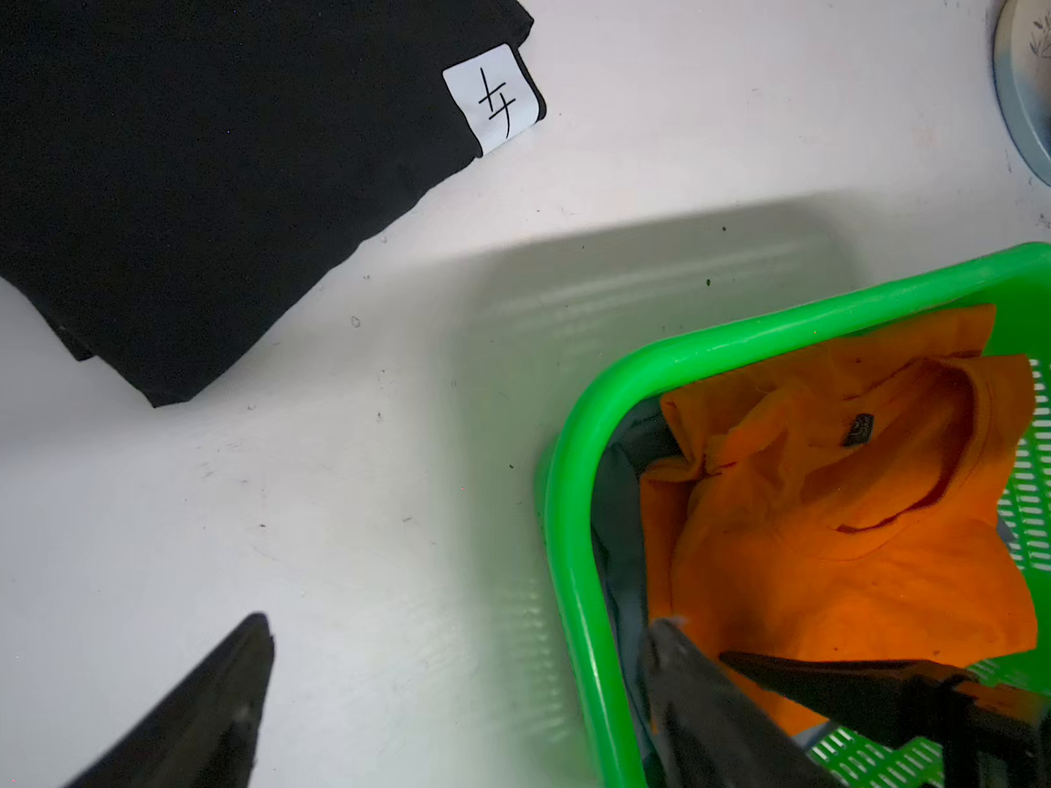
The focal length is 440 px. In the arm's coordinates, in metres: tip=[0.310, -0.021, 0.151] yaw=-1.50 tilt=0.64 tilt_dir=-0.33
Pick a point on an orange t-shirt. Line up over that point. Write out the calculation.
Orange t-shirt: pixel (822, 551)
Going straight down, the gripper lands at: (388, 522)
Offset right in the image ≈ 0.208 m
Offset up in the image ≈ -0.012 m
Image right, in the arm's axes = (cos(yaw), sin(yaw)) = (cos(-1.50), sin(-1.50)) = (0.071, -0.997)
Image up, in the arm's axes = (-sin(yaw), cos(yaw)) = (0.997, 0.071)
Move = offset right × image right + offset up × image up = 0.208 × (0.071, -0.997) + (-0.012) × (0.997, 0.071) = (0.003, -0.208) m
Target = tip + move = (0.310, -0.021) + (0.003, -0.208) = (0.313, -0.229) m
Length of the move = √(0.003² + (-0.208)²) = 0.208 m
Lined up already (within 0.02 m)? 0.208 ≥ 0.02, so no
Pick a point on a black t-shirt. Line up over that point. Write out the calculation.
Black t-shirt: pixel (160, 157)
Going straight down, the gripper lands at: (388, 522)
Offset right in the image ≈ -0.108 m
Offset up in the image ≈ 0.160 m
Image right, in the arm's axes = (cos(yaw), sin(yaw)) = (cos(-1.50), sin(-1.50)) = (0.071, -0.997)
Image up, in the arm's axes = (-sin(yaw), cos(yaw)) = (0.997, 0.071)
Move = offset right × image right + offset up × image up = -0.108 × (0.071, -0.997) + 0.160 × (0.997, 0.071) = (0.152, 0.119) m
Target = tip + move = (0.310, -0.021) + (0.152, 0.119) = (0.462, 0.098) m
Length of the move = √(0.152² + 0.119²) = 0.193 m
Lined up already (within 0.02 m)? 0.193 ≥ 0.02, so no
